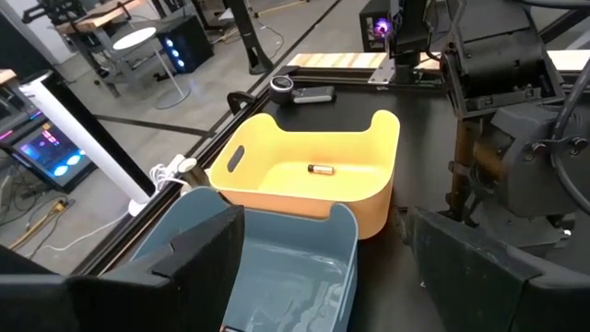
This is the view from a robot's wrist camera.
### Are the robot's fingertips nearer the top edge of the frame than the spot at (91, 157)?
No

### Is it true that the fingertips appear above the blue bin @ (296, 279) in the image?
Yes

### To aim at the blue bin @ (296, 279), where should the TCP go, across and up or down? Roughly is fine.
Left by 1cm / down by 25cm

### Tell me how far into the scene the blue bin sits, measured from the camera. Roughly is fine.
Roughly 44cm

